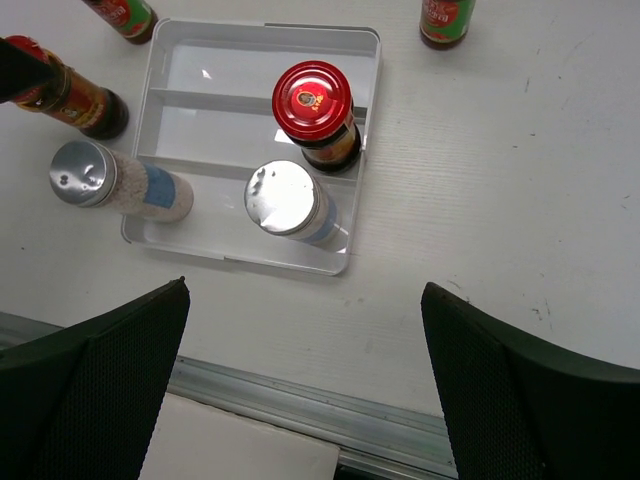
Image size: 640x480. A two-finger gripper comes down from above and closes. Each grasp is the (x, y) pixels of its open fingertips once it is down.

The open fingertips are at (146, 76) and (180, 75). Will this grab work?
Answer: Yes

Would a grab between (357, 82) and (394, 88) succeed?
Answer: Yes

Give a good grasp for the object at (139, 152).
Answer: [[236, 81], [254, 121]]

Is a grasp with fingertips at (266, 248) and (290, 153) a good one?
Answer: Yes

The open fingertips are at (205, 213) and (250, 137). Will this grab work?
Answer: No

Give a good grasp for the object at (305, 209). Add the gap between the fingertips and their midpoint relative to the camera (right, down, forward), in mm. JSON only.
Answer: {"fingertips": [[264, 242], [315, 162]], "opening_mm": 79, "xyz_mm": [-26, -36, 331]}

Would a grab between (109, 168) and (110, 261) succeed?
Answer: No

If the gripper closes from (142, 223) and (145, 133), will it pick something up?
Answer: No

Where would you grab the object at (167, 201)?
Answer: [[90, 220], [115, 139]]

